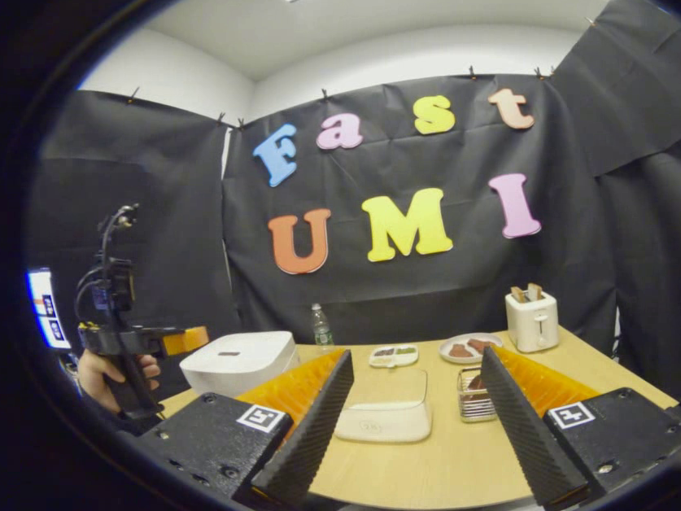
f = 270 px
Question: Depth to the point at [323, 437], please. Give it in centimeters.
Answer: ~8.9 cm

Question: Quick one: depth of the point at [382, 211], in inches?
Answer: ~43.4 in

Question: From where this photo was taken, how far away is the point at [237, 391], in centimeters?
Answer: ~43.7 cm

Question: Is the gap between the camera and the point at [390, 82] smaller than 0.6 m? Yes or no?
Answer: no

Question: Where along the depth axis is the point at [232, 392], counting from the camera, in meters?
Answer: ~0.437 m

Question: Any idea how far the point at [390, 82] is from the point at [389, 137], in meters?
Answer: ~0.504 m

